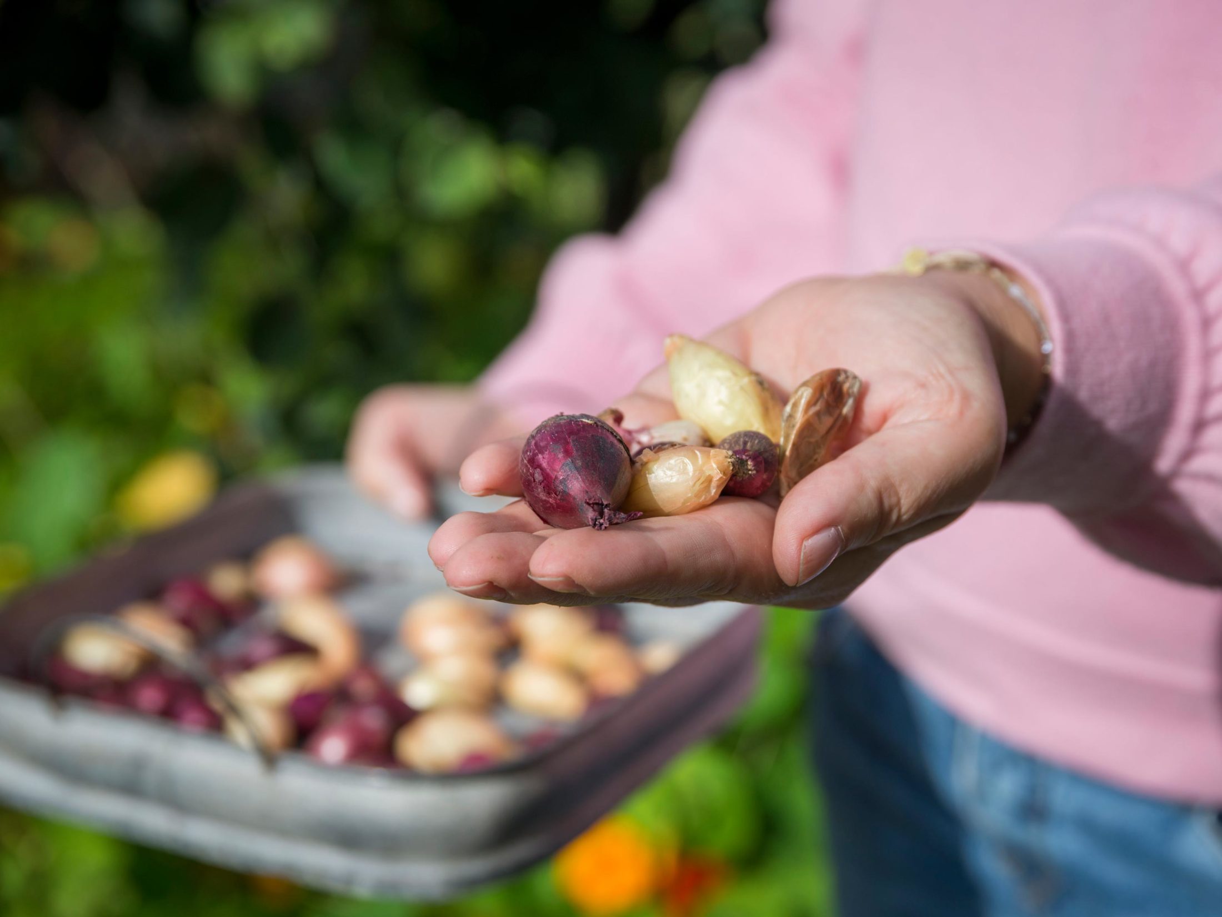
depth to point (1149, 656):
53.9 centimetres.
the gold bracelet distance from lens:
45.5 centimetres.
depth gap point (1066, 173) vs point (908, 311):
10.1 centimetres.
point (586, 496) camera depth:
41.1 centimetres.
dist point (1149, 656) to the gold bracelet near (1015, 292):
16.0 centimetres.
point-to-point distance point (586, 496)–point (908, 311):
10.4 centimetres.
